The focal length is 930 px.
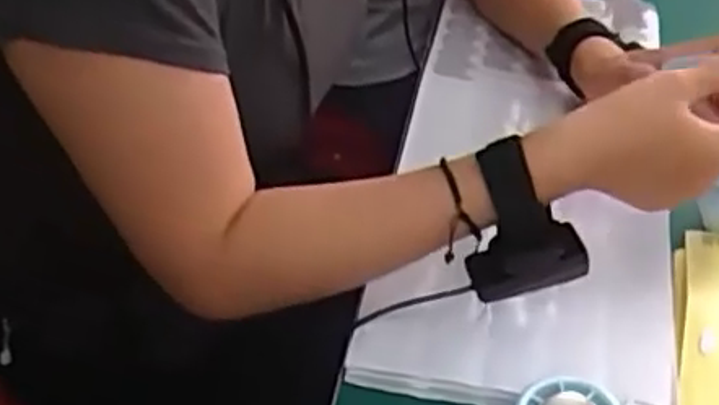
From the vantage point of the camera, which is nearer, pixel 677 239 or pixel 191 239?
pixel 191 239

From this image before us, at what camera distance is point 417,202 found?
0.524m

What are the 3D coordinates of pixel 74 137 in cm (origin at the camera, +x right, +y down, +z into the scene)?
(-14.4, -3.3, 50.7)

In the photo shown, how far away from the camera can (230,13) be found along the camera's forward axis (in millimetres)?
523

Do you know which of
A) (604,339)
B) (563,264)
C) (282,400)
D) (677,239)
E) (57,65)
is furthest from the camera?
(282,400)

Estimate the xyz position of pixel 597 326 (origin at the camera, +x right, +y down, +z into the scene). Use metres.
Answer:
(0.155, 0.080, 0.591)

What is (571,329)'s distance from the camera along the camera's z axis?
23.39 inches

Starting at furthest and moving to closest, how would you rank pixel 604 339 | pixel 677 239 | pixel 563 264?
pixel 677 239
pixel 604 339
pixel 563 264

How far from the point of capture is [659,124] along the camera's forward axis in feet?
1.668

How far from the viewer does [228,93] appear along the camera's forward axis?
516mm

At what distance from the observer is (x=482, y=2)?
0.874 m

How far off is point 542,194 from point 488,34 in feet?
1.036

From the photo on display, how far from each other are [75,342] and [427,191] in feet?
1.180

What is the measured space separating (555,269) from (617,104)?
0.327 ft

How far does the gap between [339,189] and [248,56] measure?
3.83 inches

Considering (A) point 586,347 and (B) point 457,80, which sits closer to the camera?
(A) point 586,347

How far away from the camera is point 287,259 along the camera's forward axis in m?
0.535

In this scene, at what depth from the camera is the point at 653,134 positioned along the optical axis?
20.06 inches

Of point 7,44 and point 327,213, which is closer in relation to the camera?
point 7,44

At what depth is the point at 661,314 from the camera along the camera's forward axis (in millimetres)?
580

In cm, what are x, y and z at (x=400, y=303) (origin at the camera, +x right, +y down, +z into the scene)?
(2.5, 6.1, 56.1)

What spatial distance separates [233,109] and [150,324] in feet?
0.905

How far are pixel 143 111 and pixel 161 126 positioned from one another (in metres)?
0.012
